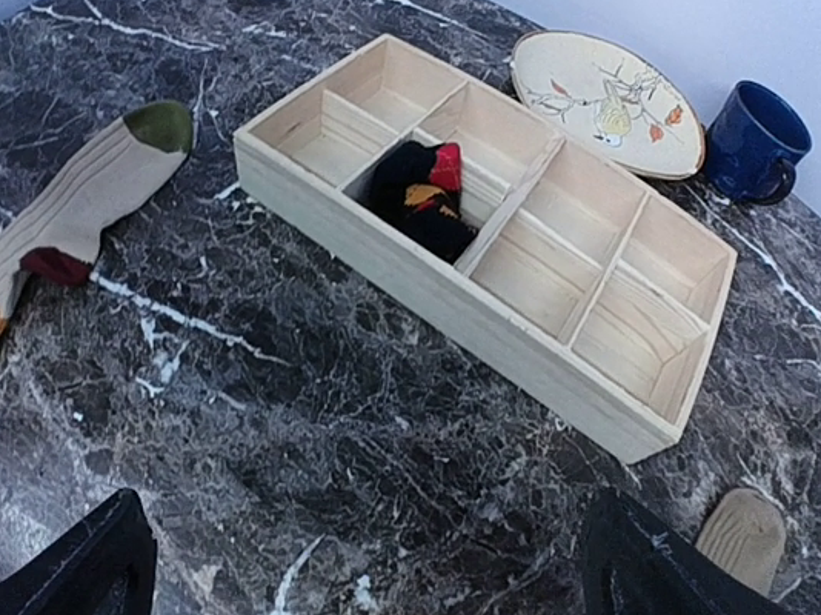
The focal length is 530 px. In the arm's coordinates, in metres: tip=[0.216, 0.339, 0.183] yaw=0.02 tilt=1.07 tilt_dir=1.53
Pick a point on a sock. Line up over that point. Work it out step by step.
Sock: at (741, 538)
Spot straight below the gripper: (329, 586)
Offset right in the picture ~ 0.254 m
Offset up in the picture ~ 0.000 m
Picture right, in the arm's axes = (cos(yaw), sin(yaw)) = (cos(0.02), sin(0.02)) = (1.000, 0.020)
Picture up, in the arm's axes = (-sin(yaw), cos(yaw)) = (-0.020, 1.000)
Move = offset right * picture right + offset up * picture up = 0.254 * (1.000, 0.020) + 0.000 * (-0.020, 1.000) = (0.254, 0.005) m
Target = tip + move = (0.216, 0.339) + (0.254, 0.005) = (0.470, 0.344) m
Distance to move = sqrt(0.254**2 + 0.005**2) = 0.254 m
Lined up before moving (within 0.02 m)? 0.254 >= 0.02, so no
